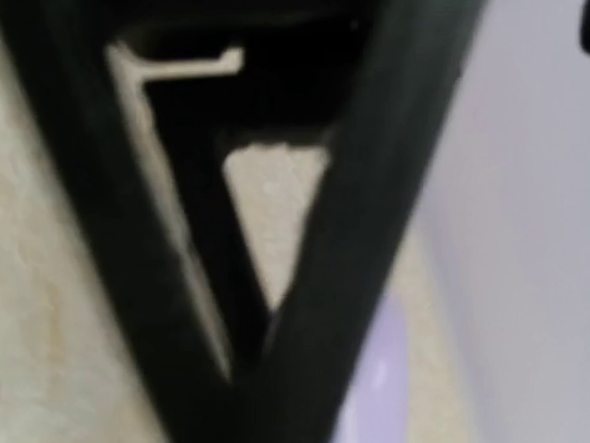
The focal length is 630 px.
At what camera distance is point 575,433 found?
60.6cm

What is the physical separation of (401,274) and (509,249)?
0.453 feet

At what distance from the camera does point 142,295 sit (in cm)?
6.7

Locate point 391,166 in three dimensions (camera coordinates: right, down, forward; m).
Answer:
(0.010, -0.006, 0.063)

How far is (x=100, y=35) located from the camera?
6.6 centimetres

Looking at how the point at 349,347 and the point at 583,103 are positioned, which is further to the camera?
the point at 583,103

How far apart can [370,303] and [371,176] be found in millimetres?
13

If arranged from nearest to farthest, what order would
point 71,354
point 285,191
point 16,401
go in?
point 16,401 → point 71,354 → point 285,191

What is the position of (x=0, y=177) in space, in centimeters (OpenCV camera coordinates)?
(-17.4, -2.6, 35.6)

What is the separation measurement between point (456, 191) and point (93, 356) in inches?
21.49

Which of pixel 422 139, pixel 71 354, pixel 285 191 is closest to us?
pixel 422 139

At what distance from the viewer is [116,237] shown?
6.6cm

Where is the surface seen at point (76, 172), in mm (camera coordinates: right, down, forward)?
(-23, -5, 65)

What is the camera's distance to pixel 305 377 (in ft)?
0.22

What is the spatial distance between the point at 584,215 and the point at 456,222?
0.16 m

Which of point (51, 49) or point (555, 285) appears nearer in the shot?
point (51, 49)

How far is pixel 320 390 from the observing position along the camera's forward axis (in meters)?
0.07

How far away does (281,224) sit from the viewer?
0.55 meters

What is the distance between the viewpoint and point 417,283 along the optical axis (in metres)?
0.70

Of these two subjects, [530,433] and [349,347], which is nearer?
[349,347]

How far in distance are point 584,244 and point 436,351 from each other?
0.654ft

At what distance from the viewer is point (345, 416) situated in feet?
0.27

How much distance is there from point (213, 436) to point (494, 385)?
675 mm
